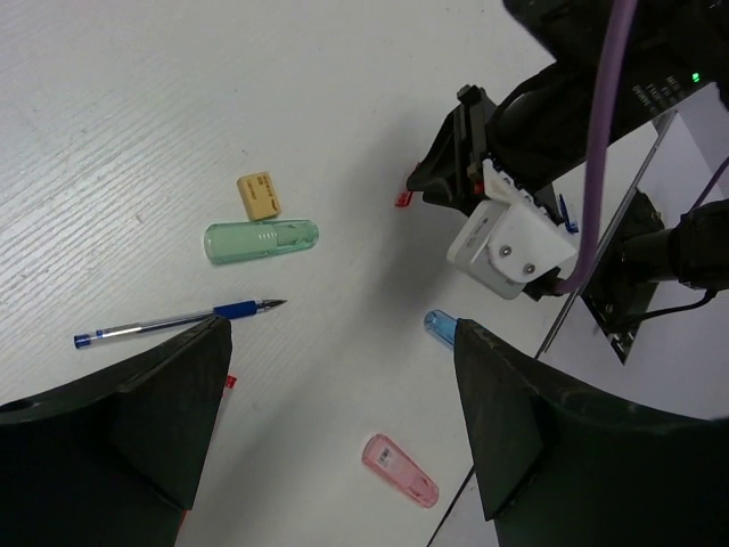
how much deeper in the frame is the spot at (420,170) than the spot at (583,496)
Measure in centimetres. Number only.
30.1
At what distance from the camera does the spot at (322,423) appear, in centimetres? Number only.
34.6
Give me the depth of the spot at (59,340). Measure in centimetres. Number only.
26.6
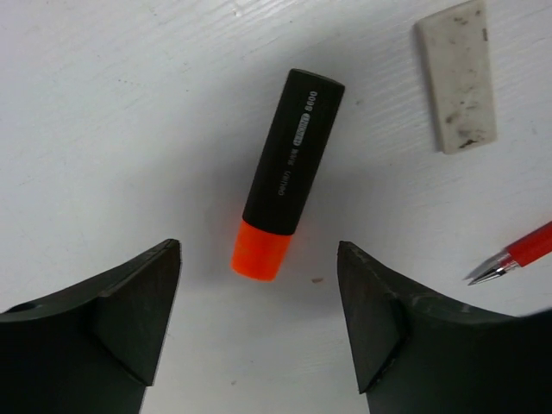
how much deeper in the frame is the spot at (331,297) than the spot at (405,175)
Measure in centimetres. Number only.
4.3
At what distance from the camera does the spot at (87,142) appear, in centimetres? Number only.
16.9
Give me the depth of the spot at (103,372). Measure in centimetres. Number only.
8.3
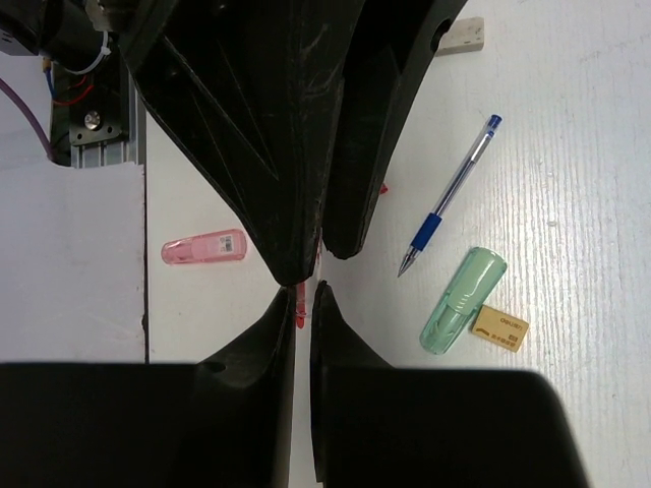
At what distance from the camera does the spot at (35,236) appear, in centimetres? Number only.
42.9
Give me the depth of the spot at (586,235). Measure in centimetres. Number only.
27.2
